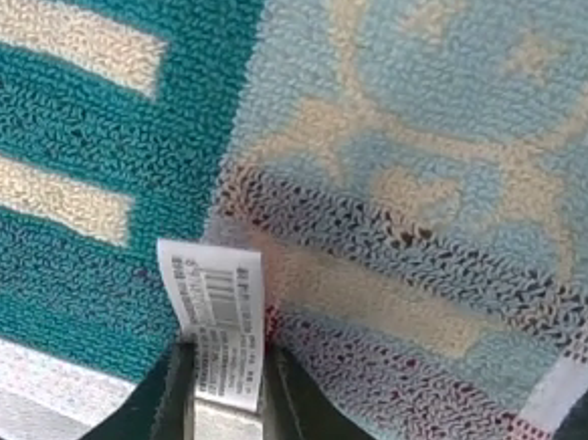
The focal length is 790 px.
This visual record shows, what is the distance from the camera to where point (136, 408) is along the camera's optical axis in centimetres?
10.8

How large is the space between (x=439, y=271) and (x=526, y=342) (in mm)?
20

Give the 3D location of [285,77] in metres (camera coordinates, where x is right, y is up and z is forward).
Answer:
(-0.001, 0.022, 0.123)

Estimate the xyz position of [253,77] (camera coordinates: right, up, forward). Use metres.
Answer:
(-0.006, 0.022, 0.124)

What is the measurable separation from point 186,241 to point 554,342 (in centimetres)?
6.6

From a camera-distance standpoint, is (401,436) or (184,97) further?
(401,436)

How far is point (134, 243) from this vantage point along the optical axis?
0.467 ft

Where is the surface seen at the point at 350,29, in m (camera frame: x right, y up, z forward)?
(0.008, 0.028, 0.118)

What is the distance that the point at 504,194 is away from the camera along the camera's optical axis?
0.415 feet

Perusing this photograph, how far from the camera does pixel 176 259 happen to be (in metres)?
0.139

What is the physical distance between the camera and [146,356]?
153 mm

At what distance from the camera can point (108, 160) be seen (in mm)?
135

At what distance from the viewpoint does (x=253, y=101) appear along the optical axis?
0.413 feet

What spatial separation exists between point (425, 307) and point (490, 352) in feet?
0.047

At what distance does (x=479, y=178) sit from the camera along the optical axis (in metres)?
0.126

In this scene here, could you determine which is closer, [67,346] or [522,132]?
[522,132]

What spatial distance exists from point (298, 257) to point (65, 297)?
4.8 cm

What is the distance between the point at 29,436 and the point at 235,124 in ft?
0.312

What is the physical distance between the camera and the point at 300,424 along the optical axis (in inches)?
4.04

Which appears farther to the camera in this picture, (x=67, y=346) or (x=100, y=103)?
(x=67, y=346)
